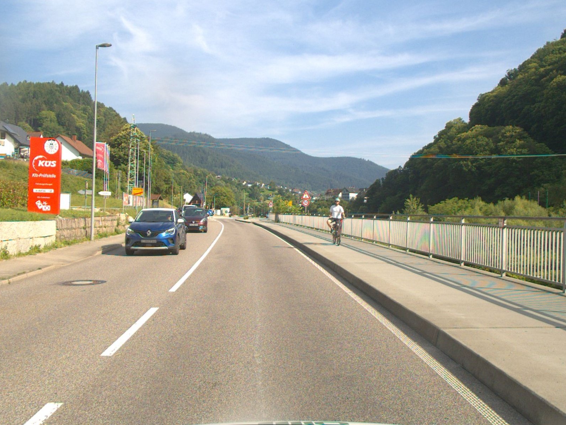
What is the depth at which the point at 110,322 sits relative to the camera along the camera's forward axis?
7808 mm

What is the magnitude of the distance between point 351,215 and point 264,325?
2146 centimetres

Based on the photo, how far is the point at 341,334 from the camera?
7.13 m

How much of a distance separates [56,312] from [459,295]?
6263mm

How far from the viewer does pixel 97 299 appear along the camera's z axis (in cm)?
978

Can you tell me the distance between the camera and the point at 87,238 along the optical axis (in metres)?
24.6

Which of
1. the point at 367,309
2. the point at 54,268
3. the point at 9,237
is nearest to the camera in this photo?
the point at 367,309

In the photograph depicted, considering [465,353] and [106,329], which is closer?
[465,353]

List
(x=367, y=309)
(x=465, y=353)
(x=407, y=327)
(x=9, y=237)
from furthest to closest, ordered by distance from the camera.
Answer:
(x=9, y=237)
(x=367, y=309)
(x=407, y=327)
(x=465, y=353)

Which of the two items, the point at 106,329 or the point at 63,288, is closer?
the point at 106,329

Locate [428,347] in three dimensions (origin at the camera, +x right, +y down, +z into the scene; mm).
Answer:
(1632, 1444, 6443)

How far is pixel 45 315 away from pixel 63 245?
1333 centimetres

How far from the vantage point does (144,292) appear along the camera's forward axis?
10.7m

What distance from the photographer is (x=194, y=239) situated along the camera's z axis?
1172 inches

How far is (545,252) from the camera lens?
406 inches

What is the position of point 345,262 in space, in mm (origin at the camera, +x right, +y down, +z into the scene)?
(1607, 1235, 14868)

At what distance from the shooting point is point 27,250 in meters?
17.8

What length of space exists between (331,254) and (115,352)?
11.7 meters

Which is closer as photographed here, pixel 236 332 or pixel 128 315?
pixel 236 332

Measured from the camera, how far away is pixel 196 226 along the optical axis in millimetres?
38549

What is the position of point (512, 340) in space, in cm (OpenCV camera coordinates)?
(238, 126, 596)

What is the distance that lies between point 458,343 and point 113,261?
42.8 feet

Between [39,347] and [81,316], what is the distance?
1.96 metres
